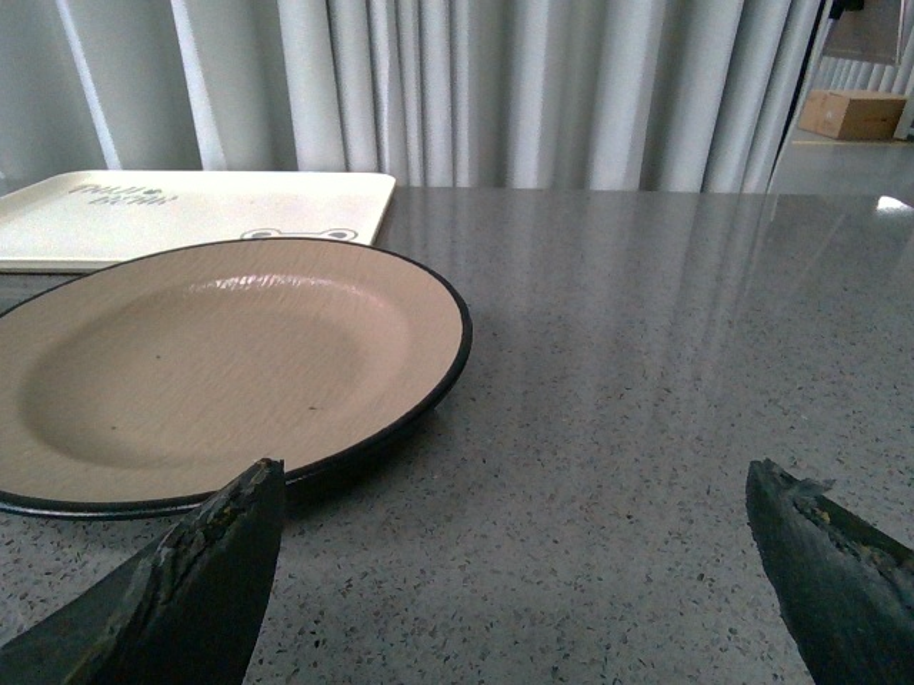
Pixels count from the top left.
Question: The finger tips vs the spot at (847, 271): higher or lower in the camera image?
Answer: In the camera image, the finger tips appear lower than the spot at (847, 271).

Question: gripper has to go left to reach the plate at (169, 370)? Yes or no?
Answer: yes

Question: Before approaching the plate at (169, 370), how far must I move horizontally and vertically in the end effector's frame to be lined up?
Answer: Move the gripper 0.156 meters left and 0.084 meters down.

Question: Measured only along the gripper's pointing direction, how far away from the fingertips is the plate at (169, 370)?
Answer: Looks like 0.168 meters.

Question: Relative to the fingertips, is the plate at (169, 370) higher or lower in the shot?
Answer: The plate at (169, 370) is higher in the shot.

